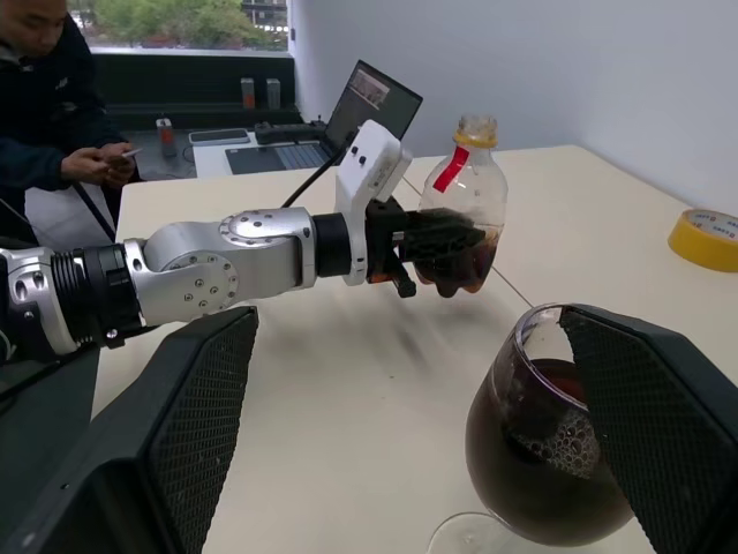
Carrying the drink to the laptop means a horizontal move to the left in the frame.
Vertical direction of the laptop from the drink in the frame: up
The laptop at (375,97) is offset from the bottle at (465,191), in the camera's directions, by 0.051 meters left, 0.303 meters up and 0.589 meters forward.
toward the drink, the camera-relative depth direction for the bottle: closer
With the yellow cap at (477,129) as reference, camera depth of the drink: closer.
The yellow cap at (477,129) is the target; the vertical direction the drink needs to travel in the image is up.
